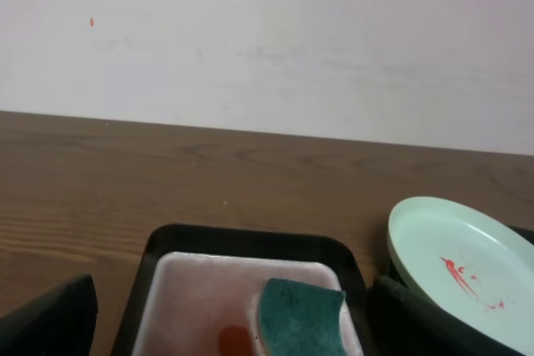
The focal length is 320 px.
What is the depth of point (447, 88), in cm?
57.2
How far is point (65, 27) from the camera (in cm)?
49.8
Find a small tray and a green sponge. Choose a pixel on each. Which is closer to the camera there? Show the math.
Small tray: at (201, 240), depth ≈ 32.2 cm
Green sponge: at (300, 306), depth ≈ 25.2 cm
Compare the depths: 25.2 < 32.2
Closer: green sponge
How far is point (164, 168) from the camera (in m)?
0.462
